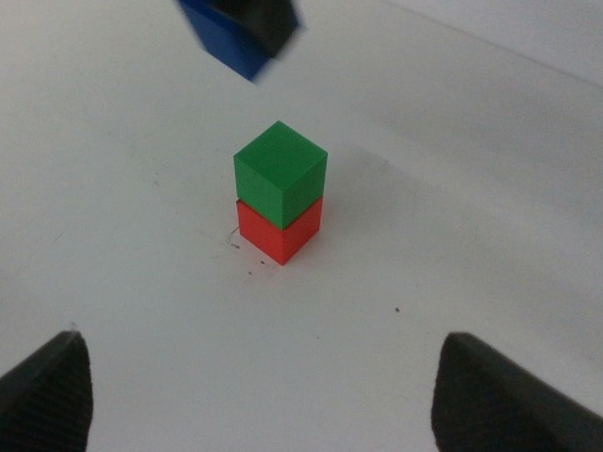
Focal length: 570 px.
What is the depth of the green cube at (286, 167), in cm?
43.6
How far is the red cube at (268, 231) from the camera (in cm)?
49.0
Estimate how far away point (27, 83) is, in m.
0.63
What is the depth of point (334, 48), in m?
0.65
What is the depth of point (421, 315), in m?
0.45
